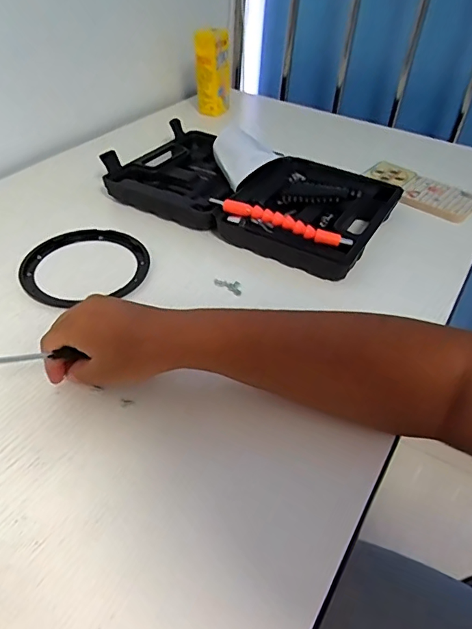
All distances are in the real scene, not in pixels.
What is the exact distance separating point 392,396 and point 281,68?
3.257 ft

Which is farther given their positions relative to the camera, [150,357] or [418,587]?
[418,587]

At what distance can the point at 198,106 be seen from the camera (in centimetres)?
89.6

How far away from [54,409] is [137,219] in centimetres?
30.6

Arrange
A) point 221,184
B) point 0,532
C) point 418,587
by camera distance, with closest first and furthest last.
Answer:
point 0,532 → point 418,587 → point 221,184

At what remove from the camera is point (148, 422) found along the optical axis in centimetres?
36.8

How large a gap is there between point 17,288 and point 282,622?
0.386 m

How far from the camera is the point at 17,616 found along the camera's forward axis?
268 millimetres

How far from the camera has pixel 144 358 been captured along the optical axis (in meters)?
0.342

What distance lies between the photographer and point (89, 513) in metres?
0.316

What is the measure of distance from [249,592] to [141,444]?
0.416 feet

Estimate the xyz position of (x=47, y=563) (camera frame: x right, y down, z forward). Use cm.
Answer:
(-11.7, 15.5, 29.0)

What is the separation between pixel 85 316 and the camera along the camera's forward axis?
33.7 centimetres

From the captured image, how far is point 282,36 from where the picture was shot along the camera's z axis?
1.037 metres

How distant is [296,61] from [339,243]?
27.94 inches

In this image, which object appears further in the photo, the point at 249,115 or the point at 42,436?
the point at 249,115

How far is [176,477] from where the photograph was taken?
334 millimetres

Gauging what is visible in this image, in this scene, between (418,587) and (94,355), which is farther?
(418,587)

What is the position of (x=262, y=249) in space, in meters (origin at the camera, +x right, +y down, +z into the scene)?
(0.030, -0.074, 0.535)

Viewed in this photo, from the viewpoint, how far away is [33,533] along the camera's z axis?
304 mm

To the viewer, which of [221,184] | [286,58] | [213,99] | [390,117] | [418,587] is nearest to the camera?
[418,587]

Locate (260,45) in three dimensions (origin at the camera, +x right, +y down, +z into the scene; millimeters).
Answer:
(58, -648, 1127)

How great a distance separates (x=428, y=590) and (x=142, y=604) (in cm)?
32.9
